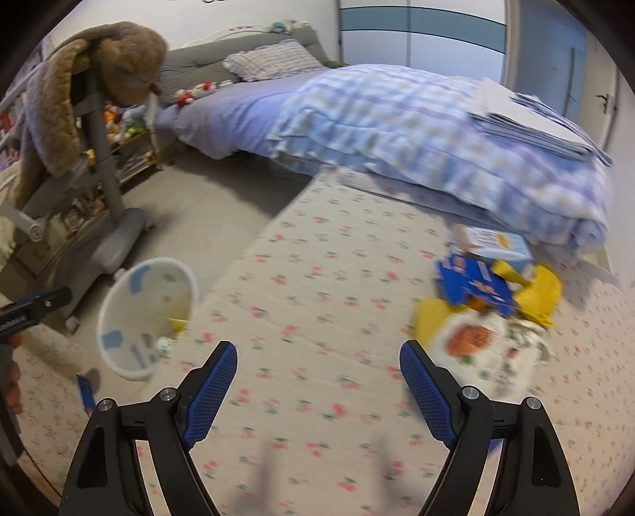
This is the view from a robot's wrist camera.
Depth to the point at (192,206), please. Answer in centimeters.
93.1 cm
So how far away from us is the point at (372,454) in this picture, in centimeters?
16.3 cm
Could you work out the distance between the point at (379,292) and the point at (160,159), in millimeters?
1804 mm
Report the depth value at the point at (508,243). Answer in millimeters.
249 mm
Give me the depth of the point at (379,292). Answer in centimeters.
25.9 cm
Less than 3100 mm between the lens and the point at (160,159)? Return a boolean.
True
